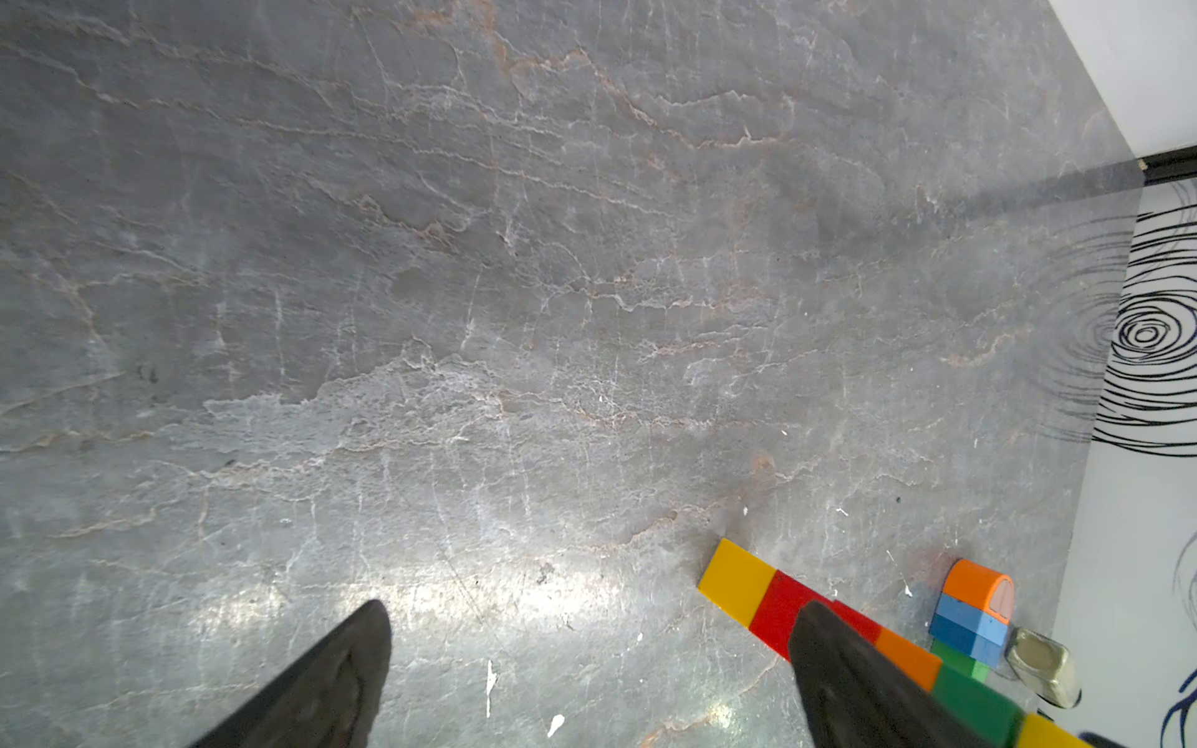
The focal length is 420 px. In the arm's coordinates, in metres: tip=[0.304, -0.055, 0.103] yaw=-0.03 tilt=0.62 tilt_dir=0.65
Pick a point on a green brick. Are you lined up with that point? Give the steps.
Green brick: pixel (995, 718)
Going straight down, the gripper lands at: (487, 486)
Error right in the image ≈ 0.121 m
Error up in the image ≈ -0.050 m
Image right, in the arm's axes = (cos(yaw), sin(yaw)) = (cos(-0.03), sin(-0.03)) = (1.000, -0.030)
Image up, in the arm's axes = (-sin(yaw), cos(yaw)) = (0.030, 1.000)
Move = error right · image right + error up · image up = 0.121 · (1.000, -0.030) + (-0.050) · (0.030, 1.000) = (0.119, -0.054) m
Goal = tip + move = (0.304, -0.055) + (0.119, -0.054) = (0.423, -0.109) m
Length of the move = √(0.119² + (-0.054)²) = 0.131 m
Lined up (within 0.02 m)? 0.131 ≥ 0.02, so no
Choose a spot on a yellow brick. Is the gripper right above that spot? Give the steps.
Yellow brick: pixel (737, 578)
Going straight down, the gripper lands at: (487, 486)
Error right in the image ≈ 0.128 m
Error up in the image ≈ -0.063 m
Image right, in the arm's axes = (cos(yaw), sin(yaw)) = (cos(-0.03), sin(-0.03)) = (1.000, -0.030)
Image up, in the arm's axes = (-sin(yaw), cos(yaw)) = (0.030, 1.000)
Move = error right · image right + error up · image up = 0.128 · (1.000, -0.030) + (-0.063) · (0.030, 1.000) = (0.126, -0.067) m
Goal = tip + move = (0.304, -0.055) + (0.126, -0.067) = (0.430, -0.122) m
Length of the move = √(0.126² + (-0.067)²) = 0.143 m
Lined up (within 0.02 m)? 0.143 ≥ 0.02, so no
